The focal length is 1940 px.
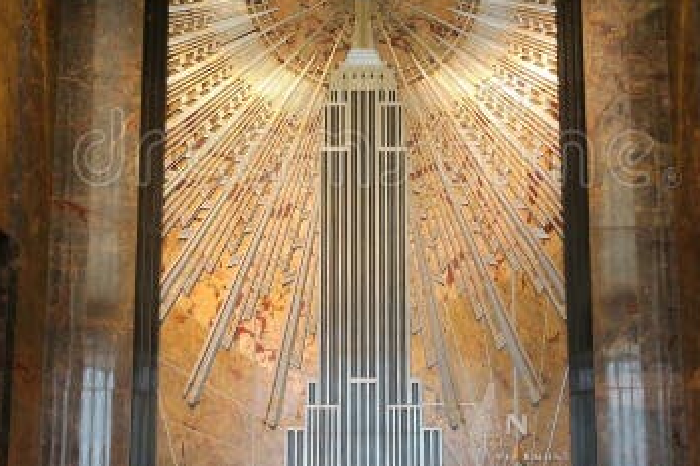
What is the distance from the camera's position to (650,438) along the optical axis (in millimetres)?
10662

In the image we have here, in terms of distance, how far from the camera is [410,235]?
11278 mm

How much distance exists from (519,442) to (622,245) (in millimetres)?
1252

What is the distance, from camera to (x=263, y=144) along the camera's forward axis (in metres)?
11.4

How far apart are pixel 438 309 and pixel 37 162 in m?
2.41

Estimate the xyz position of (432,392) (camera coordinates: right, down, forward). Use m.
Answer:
(0.47, 0.90, 11.01)

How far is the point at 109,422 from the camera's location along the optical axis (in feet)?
35.2

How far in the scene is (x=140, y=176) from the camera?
36.8 feet

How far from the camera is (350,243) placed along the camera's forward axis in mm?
11278

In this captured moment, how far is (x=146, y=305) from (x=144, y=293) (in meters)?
0.07

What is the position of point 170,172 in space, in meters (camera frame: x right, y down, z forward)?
(-1.04, -0.35, 11.32)

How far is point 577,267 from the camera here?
438 inches

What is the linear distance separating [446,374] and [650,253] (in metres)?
1.34

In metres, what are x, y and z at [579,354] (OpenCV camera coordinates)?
(1.29, 0.68, 10.97)

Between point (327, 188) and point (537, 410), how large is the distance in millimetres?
1775

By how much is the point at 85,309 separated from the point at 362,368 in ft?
5.21

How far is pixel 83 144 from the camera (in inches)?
439

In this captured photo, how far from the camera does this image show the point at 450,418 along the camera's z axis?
1095 centimetres
